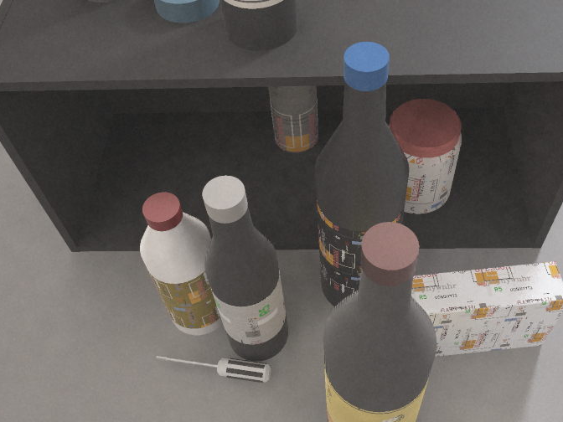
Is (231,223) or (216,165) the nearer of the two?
(231,223)

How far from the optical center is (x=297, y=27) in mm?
522

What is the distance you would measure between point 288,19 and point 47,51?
199 millimetres

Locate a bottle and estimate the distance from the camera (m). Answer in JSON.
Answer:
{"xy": [179, 264], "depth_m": 0.536}

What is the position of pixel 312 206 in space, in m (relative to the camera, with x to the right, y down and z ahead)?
(0.035, -0.005, 0.709)

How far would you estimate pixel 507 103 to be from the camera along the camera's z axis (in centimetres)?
75.8

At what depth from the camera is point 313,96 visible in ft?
2.286

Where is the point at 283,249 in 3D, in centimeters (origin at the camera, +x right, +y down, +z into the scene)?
(0.2, 4.1, 68.8)

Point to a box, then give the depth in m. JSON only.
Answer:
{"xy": [492, 306], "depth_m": 0.527}

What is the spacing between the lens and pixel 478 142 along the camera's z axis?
2.446 feet

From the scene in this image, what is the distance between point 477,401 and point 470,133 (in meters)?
0.327

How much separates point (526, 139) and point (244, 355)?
381 millimetres

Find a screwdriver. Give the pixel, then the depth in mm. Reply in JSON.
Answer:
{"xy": [234, 368], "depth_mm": 597}

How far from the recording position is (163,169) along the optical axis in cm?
75.8

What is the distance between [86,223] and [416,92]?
41.6 centimetres

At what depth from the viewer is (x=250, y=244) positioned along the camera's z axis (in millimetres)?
485

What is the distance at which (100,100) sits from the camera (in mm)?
773

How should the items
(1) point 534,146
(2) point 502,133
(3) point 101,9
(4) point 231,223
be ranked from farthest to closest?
(2) point 502,133
(1) point 534,146
(3) point 101,9
(4) point 231,223

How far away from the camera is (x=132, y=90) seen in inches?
30.91
